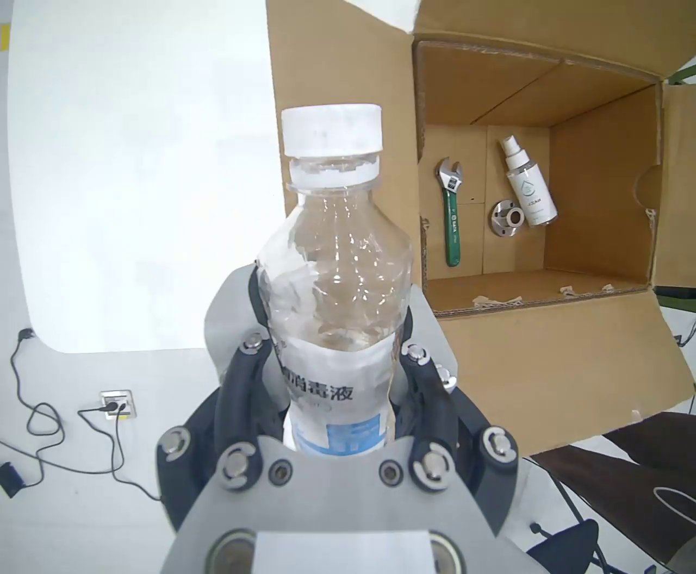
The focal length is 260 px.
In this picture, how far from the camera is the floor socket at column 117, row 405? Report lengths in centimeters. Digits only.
93.1
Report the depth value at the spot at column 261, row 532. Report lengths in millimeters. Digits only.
46
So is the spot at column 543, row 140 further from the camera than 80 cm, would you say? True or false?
False.
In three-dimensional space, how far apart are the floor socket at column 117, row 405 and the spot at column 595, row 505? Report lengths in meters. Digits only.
1.594
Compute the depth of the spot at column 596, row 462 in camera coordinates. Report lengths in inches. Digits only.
27.1
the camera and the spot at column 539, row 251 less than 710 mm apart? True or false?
True.
